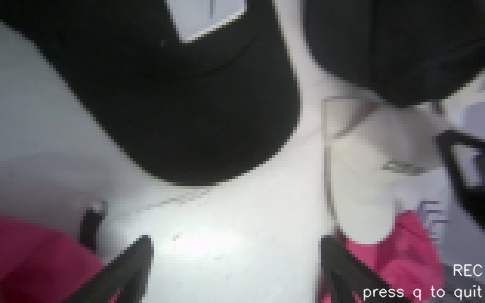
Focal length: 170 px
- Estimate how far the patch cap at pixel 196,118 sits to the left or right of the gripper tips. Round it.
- 3 cm left
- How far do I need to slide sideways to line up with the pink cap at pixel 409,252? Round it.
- 27 cm right
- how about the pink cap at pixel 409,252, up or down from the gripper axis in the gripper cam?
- down
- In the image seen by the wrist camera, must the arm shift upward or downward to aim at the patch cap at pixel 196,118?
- up
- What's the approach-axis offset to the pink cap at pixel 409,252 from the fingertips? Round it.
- 11 cm
